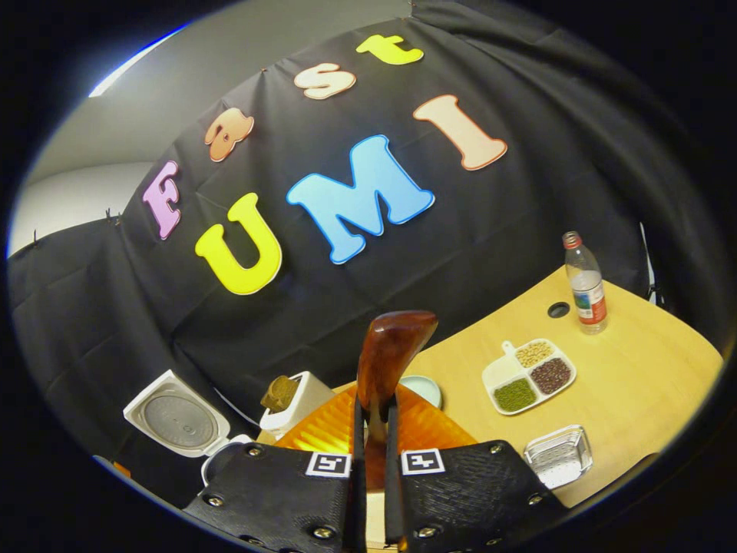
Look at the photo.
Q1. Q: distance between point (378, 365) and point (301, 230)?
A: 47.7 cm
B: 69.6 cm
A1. B

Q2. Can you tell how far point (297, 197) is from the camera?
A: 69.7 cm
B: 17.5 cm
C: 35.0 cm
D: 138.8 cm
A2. A

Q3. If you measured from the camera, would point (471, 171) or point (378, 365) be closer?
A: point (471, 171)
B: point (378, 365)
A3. B

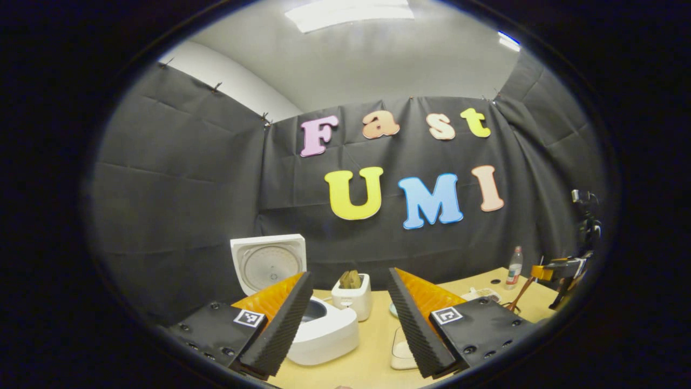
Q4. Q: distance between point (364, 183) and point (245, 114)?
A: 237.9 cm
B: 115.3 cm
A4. B

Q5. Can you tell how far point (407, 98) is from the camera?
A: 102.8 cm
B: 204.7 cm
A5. A

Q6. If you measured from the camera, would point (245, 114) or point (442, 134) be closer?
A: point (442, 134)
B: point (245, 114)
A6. A

